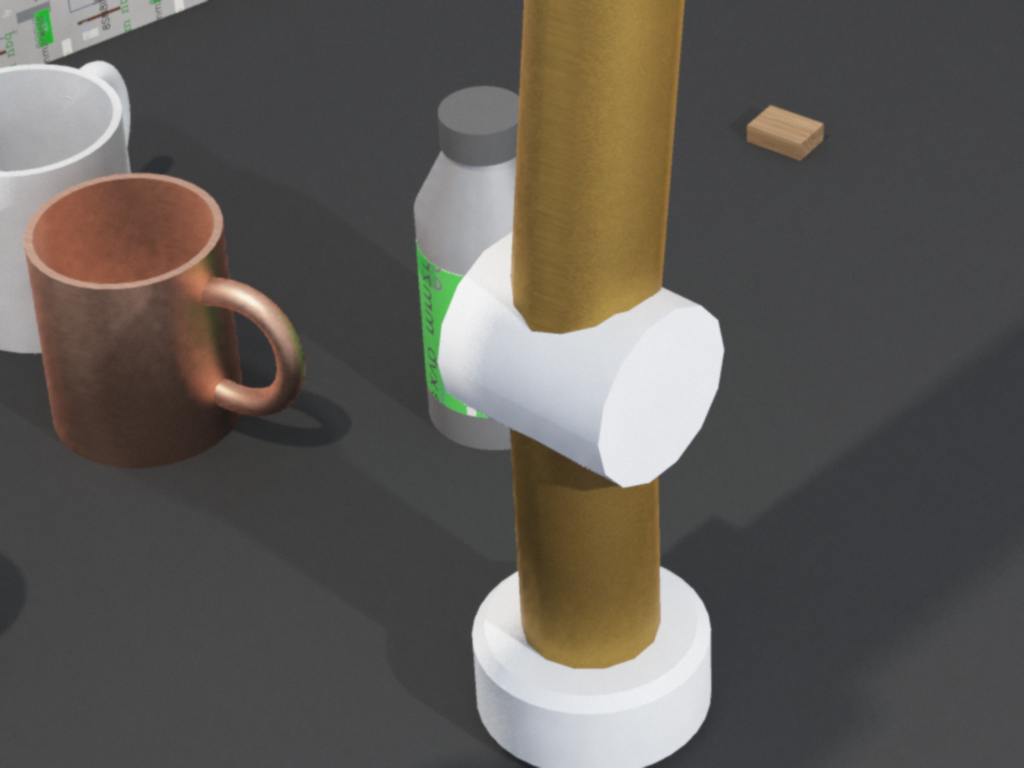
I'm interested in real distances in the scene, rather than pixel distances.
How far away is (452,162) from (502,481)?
0.119 m

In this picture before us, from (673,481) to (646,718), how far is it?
14.8cm

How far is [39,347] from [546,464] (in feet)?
1.023

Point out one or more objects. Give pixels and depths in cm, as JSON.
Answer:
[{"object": "block", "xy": [785, 132], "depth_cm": 131.4}]

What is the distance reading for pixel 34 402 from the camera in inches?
47.73

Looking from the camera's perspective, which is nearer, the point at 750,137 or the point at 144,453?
the point at 144,453

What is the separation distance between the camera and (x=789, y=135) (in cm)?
131.3

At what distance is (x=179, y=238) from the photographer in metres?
1.195

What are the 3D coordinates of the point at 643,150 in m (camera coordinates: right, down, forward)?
(0.037, -0.066, 0.929)

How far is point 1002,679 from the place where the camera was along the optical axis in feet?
3.525

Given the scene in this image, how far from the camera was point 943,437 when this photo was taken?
1.174 m

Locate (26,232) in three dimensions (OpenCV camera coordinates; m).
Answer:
(-0.171, -0.053, 1.159)

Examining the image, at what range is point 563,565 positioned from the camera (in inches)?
39.79

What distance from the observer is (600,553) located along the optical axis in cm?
100.6

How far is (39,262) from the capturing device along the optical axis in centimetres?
114.4

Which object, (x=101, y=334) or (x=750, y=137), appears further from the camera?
(x=750, y=137)

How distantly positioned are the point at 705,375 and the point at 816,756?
0.144m

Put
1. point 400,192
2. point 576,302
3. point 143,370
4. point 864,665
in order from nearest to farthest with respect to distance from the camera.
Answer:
point 576,302
point 864,665
point 143,370
point 400,192
